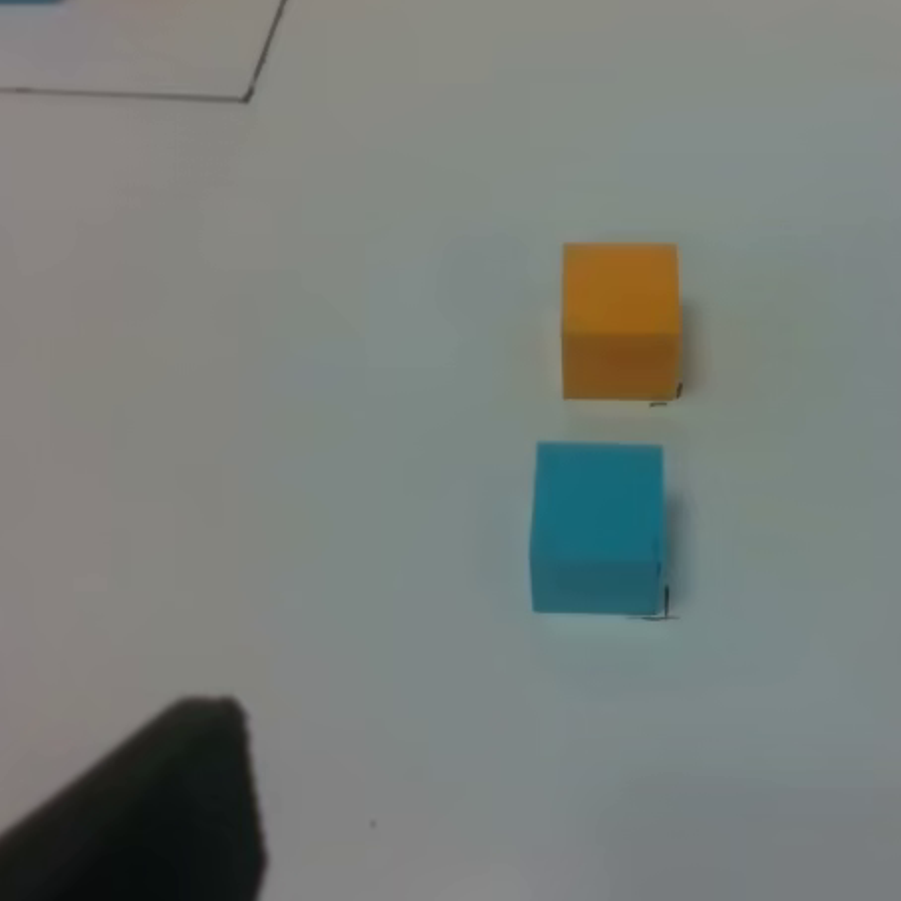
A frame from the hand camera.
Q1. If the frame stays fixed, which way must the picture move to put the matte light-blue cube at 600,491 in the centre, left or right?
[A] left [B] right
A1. A

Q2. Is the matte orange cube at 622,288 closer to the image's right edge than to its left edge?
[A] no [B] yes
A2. B

